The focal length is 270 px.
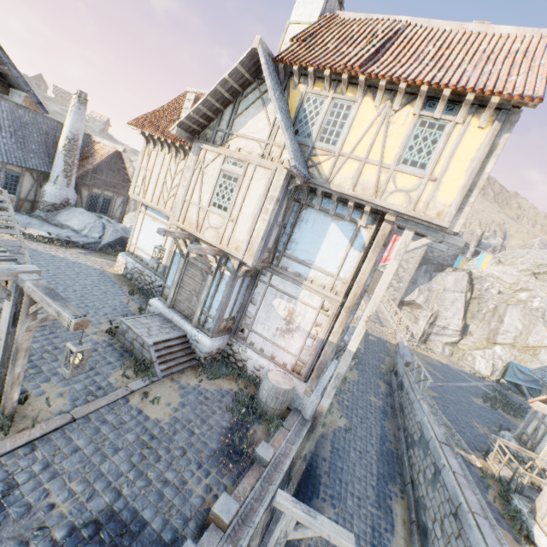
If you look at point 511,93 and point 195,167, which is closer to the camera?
point 511,93

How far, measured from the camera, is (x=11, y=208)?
9.20 metres

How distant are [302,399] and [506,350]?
33031mm

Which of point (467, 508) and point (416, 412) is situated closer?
point (467, 508)

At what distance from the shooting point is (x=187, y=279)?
999 centimetres

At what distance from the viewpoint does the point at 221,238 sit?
355 inches

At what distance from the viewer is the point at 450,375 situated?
63.2 feet

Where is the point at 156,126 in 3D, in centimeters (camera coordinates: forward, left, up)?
(1205, 514, 646)

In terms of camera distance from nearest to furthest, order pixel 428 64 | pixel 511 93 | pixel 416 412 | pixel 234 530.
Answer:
1. pixel 234 530
2. pixel 511 93
3. pixel 428 64
4. pixel 416 412

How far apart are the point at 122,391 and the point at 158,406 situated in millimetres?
993

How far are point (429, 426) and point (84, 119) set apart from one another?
24.0 metres

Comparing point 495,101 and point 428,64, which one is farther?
point 428,64

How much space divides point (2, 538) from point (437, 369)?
72.4ft

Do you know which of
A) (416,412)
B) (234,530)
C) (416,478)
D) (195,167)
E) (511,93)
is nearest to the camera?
(234,530)

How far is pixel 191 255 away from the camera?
9875mm

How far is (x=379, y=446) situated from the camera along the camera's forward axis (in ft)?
41.1

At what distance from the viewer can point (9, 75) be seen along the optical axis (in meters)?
5.61

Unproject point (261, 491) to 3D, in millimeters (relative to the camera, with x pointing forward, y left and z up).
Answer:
(6035, 255, -4819)

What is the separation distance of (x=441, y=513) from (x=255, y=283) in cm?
958

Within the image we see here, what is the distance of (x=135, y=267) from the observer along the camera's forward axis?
536 inches

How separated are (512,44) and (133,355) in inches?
549

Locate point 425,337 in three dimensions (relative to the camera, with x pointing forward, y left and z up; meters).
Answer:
(37.22, -20.64, -8.66)

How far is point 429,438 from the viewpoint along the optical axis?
11.0m
